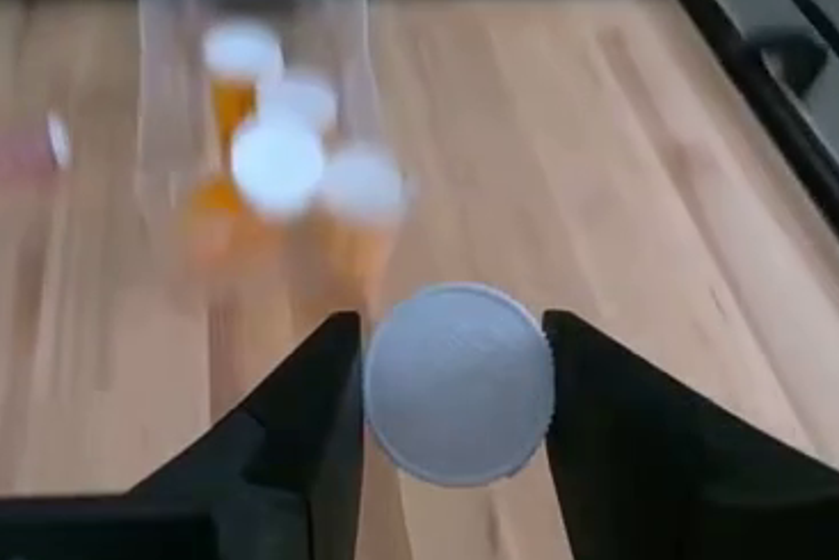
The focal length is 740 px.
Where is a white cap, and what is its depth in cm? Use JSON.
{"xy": [458, 357], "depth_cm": 9.4}
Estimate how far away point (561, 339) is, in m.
0.096
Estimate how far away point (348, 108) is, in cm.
48.8
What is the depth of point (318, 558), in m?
0.073
